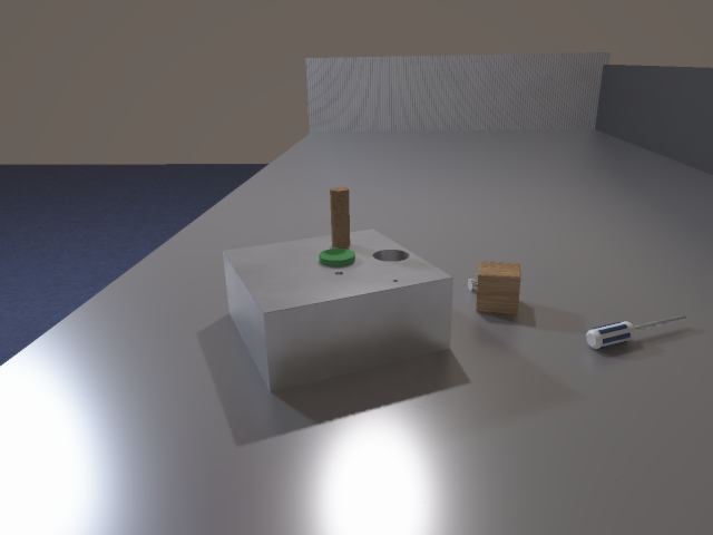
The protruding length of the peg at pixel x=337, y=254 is 6 millimetres.
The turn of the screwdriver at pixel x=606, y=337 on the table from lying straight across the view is 22 degrees.
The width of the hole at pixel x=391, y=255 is 37 millimetres.
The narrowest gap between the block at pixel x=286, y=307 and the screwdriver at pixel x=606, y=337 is 128 millimetres.
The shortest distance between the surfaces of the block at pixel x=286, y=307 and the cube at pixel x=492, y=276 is 69 millimetres.
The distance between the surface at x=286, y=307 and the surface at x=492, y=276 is 242 millimetres.
